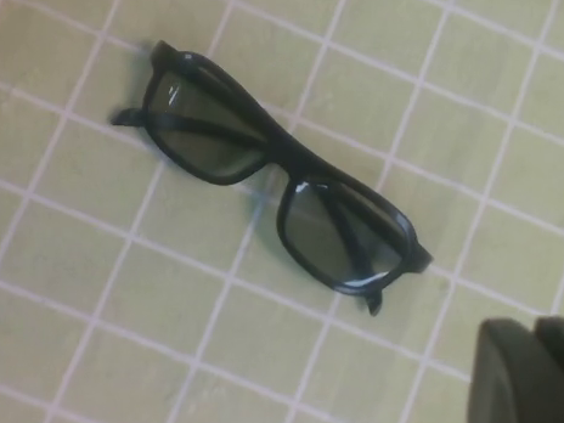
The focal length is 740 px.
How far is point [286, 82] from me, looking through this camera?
35.7 centimeters
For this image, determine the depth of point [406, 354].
34.9 centimeters
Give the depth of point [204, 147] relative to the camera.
34.3 centimeters
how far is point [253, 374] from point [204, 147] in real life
10.8 centimeters
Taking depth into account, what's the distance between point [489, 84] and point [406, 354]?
14.1 centimeters
